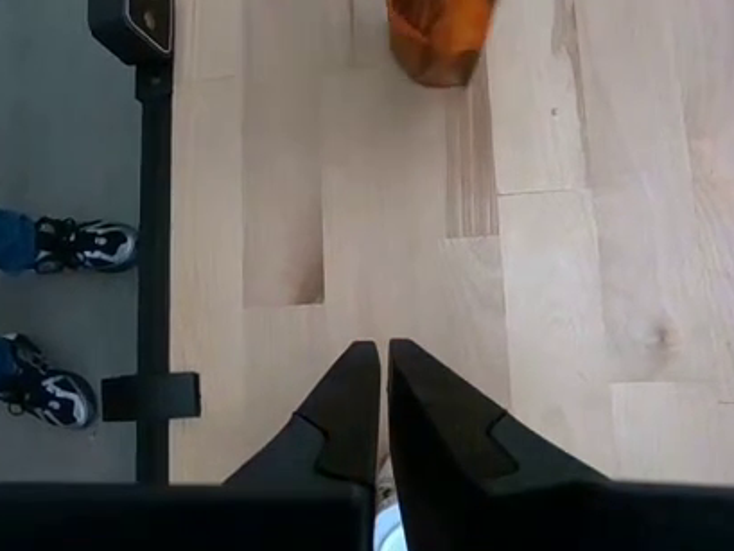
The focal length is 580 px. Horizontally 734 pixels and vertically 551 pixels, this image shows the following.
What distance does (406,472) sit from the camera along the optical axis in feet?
0.290

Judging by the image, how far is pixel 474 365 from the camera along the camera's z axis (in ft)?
0.985

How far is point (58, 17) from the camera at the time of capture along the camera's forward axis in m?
1.243

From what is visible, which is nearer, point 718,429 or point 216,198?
point 718,429

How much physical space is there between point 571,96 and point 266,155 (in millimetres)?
167

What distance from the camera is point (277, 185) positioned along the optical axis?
325 millimetres

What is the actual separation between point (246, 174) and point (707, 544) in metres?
0.312

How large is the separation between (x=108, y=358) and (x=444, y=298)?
103.5 cm

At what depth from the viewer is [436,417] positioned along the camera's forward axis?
0.075 m

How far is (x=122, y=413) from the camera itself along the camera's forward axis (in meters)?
0.314

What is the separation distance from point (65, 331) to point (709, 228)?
119.7 cm

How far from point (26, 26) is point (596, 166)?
1406 millimetres

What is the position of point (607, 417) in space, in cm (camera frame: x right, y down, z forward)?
(11.5, 6.8, 29.0)

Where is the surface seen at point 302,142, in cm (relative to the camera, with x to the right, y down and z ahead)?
(-3.7, -7.5, 32.6)

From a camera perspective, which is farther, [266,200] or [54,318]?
[54,318]

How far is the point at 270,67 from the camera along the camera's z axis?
1.093 ft

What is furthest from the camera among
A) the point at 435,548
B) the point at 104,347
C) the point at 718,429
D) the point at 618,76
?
the point at 104,347

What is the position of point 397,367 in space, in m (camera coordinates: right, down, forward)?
(0.005, 0.014, 0.094)

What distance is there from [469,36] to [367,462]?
0.223 m

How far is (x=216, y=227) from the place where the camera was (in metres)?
0.326

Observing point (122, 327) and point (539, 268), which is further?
point (122, 327)

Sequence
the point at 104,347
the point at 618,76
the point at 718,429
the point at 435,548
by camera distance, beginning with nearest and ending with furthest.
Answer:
1. the point at 435,548
2. the point at 718,429
3. the point at 618,76
4. the point at 104,347

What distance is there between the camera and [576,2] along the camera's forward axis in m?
0.314
